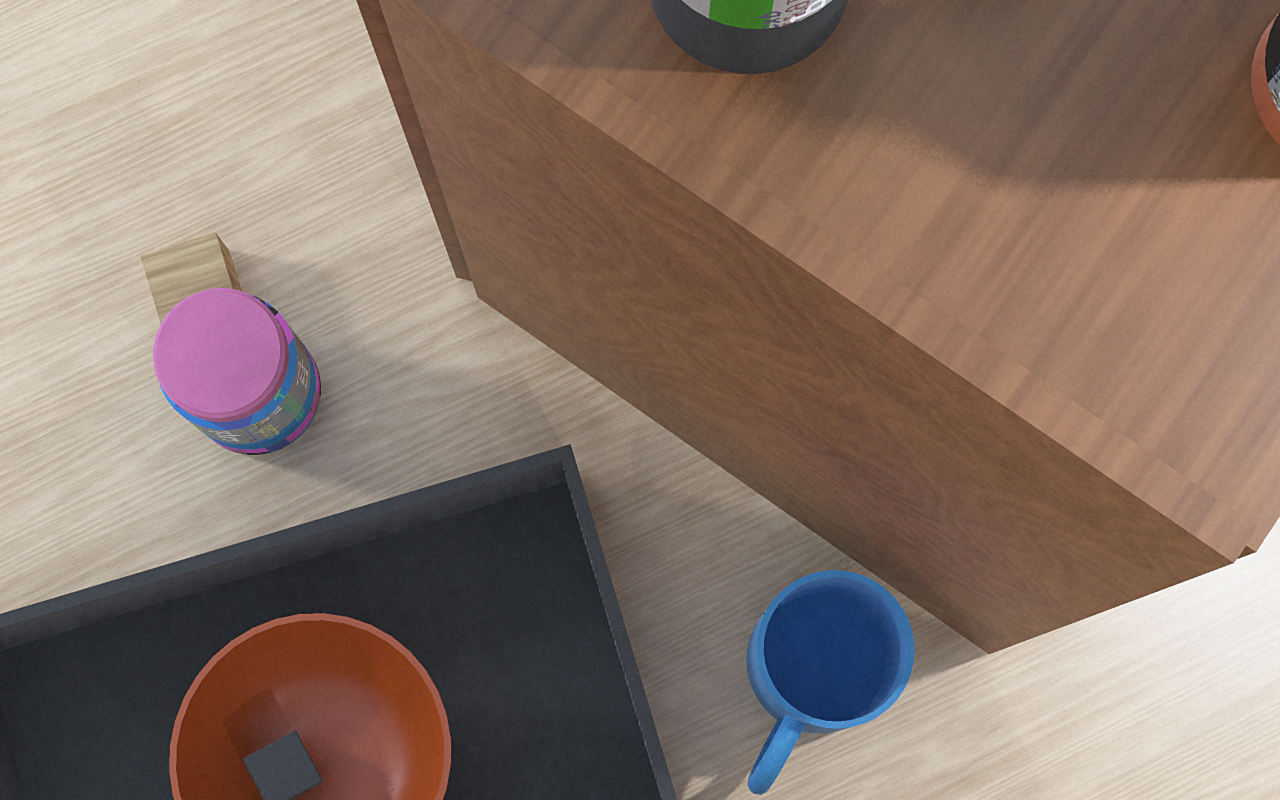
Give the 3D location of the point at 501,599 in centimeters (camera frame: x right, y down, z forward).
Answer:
(-6.6, 9.6, 107.3)

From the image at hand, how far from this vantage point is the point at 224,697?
3.332 feet

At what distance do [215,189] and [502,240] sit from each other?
0.824 ft

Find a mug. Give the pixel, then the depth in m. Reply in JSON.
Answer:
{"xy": [825, 661], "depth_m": 1.067}

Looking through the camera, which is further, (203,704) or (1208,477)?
(203,704)

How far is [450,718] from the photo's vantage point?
3.489ft

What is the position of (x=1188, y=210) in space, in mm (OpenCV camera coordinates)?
(159, -55, 648)

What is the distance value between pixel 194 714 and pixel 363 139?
300 millimetres

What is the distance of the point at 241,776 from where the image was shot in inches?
40.28

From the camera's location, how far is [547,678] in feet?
3.500

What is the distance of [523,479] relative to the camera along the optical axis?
1.034 m

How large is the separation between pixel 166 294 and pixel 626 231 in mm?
382

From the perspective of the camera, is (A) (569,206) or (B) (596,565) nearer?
(A) (569,206)

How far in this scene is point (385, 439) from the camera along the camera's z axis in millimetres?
1089

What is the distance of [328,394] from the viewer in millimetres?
1093

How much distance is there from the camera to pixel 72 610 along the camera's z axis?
39.88 inches

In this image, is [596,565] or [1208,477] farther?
[596,565]

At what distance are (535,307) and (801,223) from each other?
0.380 m
